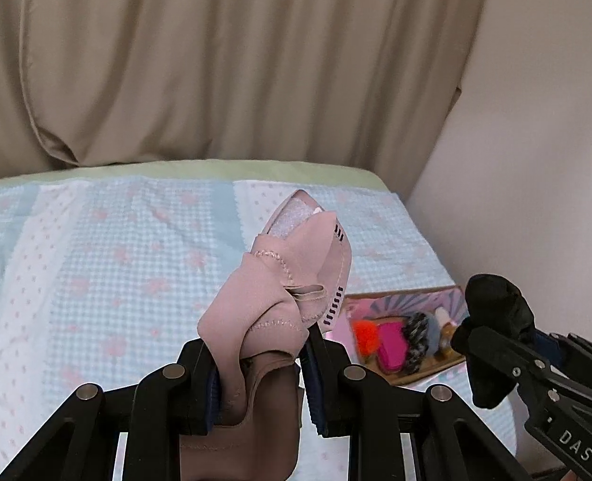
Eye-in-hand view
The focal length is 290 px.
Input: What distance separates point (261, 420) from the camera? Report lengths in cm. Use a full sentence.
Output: The camera is separated from point (261, 420) by 8.8 cm.
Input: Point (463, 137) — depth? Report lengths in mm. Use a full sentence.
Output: From the lens, point (463, 137) is about 834 mm away.
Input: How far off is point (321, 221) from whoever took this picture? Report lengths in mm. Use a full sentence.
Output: Seen from the camera, point (321, 221) lies at a depth of 134 mm.
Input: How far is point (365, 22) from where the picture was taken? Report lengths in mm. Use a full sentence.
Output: Point (365, 22) sits 659 mm from the camera.
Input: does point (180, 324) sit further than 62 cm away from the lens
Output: Nope.
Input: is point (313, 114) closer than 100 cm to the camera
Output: Yep.
